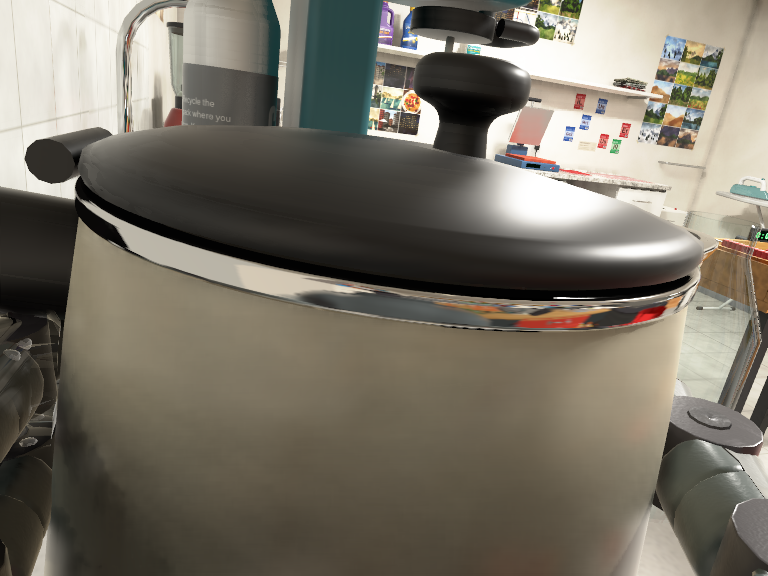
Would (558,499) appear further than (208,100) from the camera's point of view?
No

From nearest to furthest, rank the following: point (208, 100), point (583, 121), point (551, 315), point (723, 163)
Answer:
point (551, 315)
point (208, 100)
point (583, 121)
point (723, 163)

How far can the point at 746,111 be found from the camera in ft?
13.949

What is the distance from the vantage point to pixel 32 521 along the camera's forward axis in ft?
0.289

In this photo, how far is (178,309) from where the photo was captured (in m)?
0.065

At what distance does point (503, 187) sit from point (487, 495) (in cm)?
4.2

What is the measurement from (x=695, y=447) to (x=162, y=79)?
2.621m

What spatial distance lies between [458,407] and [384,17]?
361.9 centimetres

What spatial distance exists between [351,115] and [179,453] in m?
0.294

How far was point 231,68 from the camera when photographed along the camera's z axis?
1.053ft

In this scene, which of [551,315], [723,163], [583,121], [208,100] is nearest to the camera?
[551,315]

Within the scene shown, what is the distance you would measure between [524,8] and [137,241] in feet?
13.821

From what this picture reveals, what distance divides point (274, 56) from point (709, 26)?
196.53 inches

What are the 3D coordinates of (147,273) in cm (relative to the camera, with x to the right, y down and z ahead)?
(-3.0, -0.2, 6.8)

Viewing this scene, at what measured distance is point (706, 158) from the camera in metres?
4.580

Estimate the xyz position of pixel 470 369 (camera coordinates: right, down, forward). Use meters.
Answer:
(0.010, 0.010, 0.062)

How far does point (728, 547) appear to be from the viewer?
0.075m

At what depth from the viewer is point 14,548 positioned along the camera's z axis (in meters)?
0.082

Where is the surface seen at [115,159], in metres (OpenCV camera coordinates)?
(-0.038, -0.018, 0.075)

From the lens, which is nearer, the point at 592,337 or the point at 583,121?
the point at 592,337

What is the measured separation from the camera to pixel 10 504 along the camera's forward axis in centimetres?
8.7

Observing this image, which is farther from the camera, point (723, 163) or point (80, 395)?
point (723, 163)

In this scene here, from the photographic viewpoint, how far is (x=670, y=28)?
13.288ft
